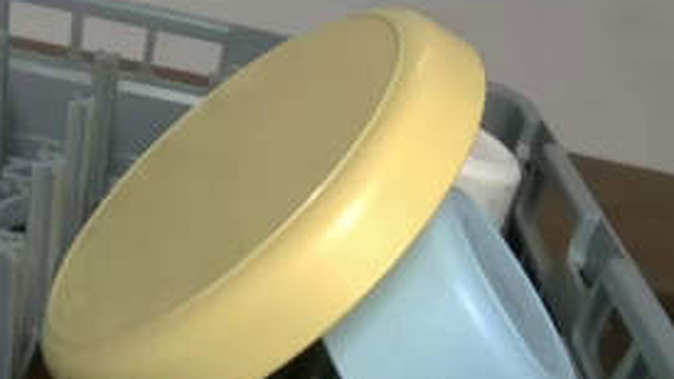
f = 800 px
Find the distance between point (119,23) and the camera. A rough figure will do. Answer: 0.41 m, roughly.
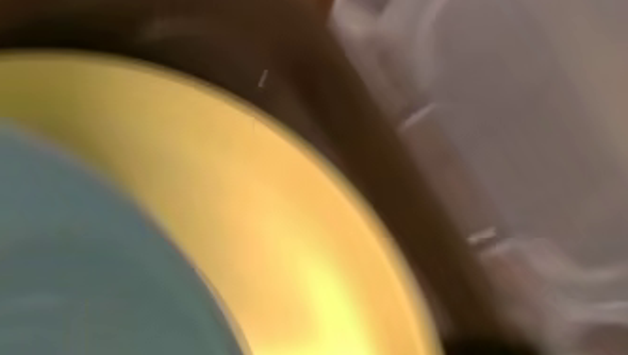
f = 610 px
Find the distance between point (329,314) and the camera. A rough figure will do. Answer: 0.15 m, roughly.
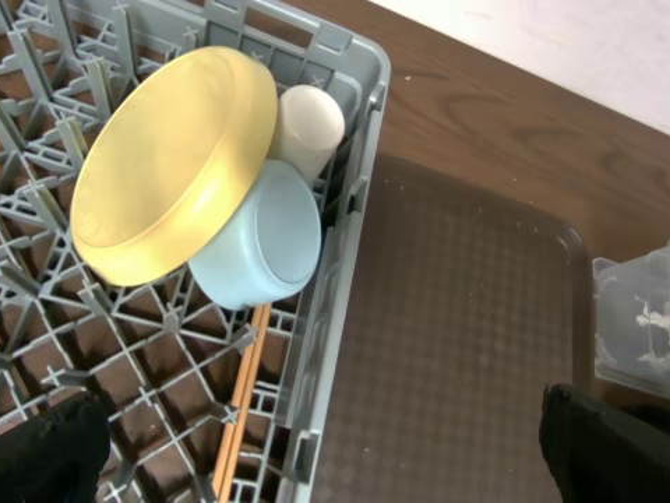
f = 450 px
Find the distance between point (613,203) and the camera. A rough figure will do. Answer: 0.59 m, roughly.
